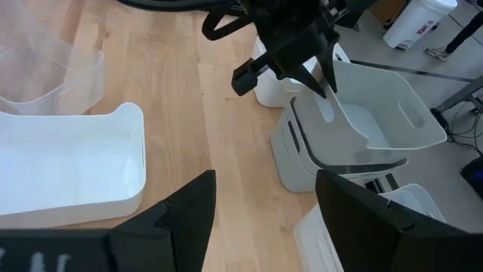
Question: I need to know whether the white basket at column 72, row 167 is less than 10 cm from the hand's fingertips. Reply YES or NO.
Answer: NO

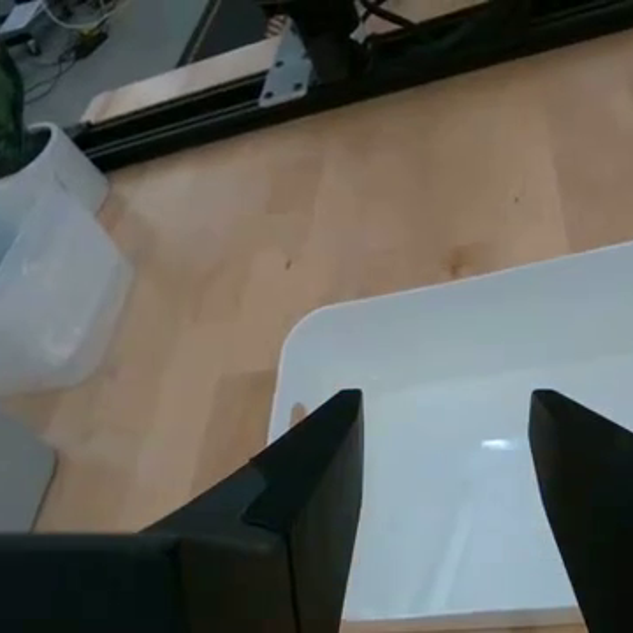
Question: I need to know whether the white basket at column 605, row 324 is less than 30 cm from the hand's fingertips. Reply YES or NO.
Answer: YES

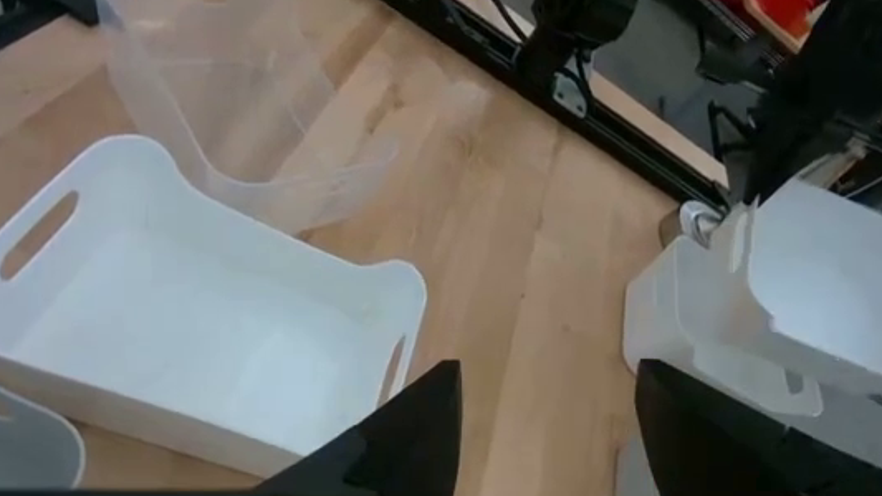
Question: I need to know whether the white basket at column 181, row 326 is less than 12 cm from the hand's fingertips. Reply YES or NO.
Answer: NO

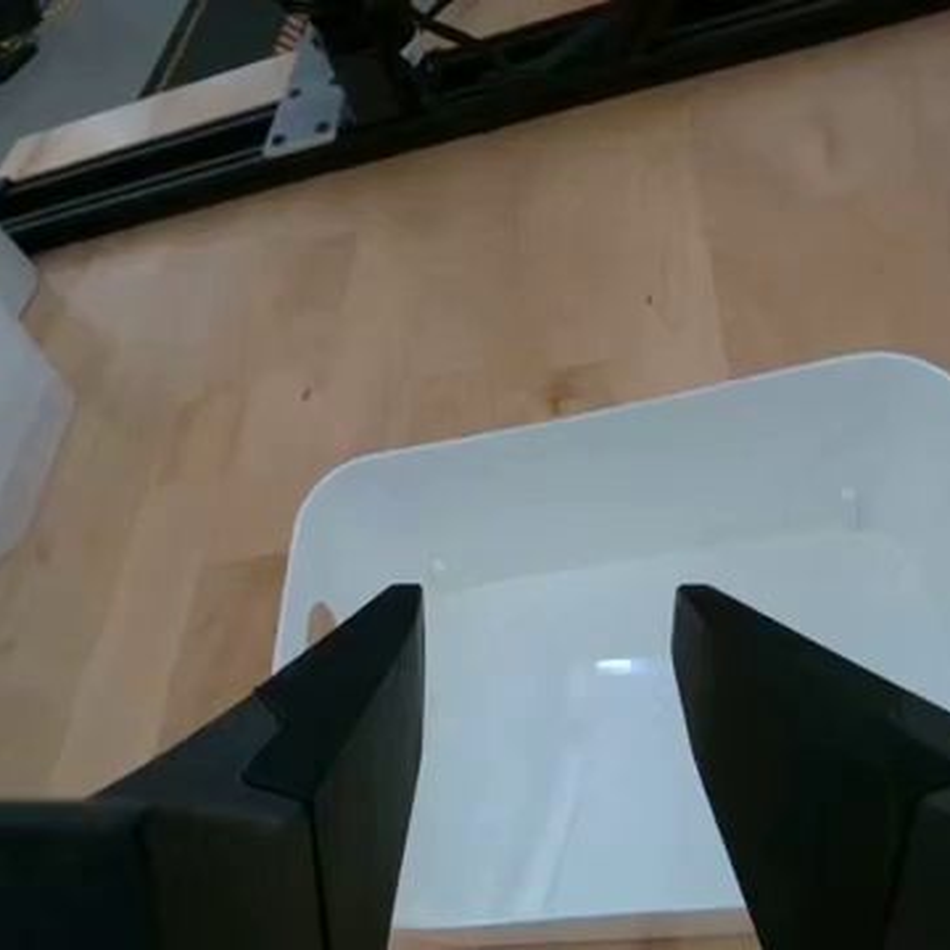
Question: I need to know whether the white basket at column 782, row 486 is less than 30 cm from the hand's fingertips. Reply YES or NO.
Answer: YES

